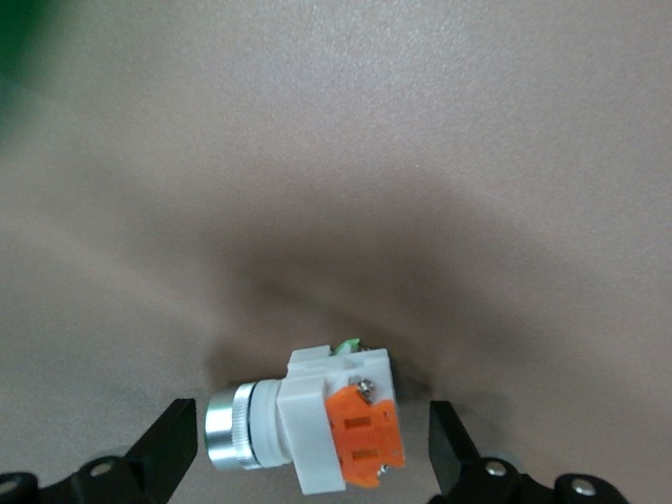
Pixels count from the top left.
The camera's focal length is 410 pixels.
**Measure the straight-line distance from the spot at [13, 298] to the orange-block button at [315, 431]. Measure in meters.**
About 0.119 m.

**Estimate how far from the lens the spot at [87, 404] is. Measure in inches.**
About 6.2 in from the camera.

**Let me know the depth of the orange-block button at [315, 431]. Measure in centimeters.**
Estimated at 12.6 cm.

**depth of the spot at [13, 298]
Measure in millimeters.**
Around 146 mm.

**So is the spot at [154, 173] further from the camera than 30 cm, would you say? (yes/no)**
No

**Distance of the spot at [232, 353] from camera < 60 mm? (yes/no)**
No

